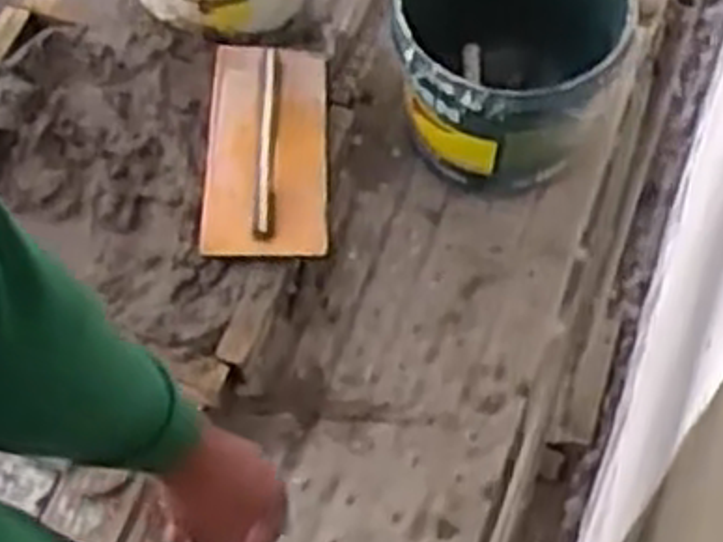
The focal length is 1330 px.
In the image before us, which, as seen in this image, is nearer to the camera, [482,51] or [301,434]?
[301,434]

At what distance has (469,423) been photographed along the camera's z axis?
1.710 metres

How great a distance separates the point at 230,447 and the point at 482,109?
88.0 centimetres

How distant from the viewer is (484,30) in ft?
6.104

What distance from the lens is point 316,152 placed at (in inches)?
68.21

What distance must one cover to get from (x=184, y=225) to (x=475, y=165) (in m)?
0.388

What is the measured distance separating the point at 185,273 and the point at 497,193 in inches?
18.27

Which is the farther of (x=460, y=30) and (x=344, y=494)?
(x=460, y=30)

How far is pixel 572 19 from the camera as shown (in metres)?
1.784

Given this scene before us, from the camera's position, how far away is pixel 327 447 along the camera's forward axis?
5.585ft

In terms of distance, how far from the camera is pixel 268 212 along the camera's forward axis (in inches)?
66.39

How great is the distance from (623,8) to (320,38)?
46.1cm

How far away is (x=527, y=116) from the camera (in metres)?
1.614

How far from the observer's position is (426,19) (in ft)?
6.077

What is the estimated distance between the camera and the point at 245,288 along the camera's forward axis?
165.7 cm

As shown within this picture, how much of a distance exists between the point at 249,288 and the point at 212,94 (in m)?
0.299

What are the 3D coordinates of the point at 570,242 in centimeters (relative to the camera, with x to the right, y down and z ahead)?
(28.4, -3.9, 181.1)

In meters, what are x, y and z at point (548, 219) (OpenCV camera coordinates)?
(0.257, -0.071, 1.833)

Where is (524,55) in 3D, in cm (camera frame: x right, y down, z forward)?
(23.2, -30.8, 189.5)

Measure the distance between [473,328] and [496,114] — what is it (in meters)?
0.307
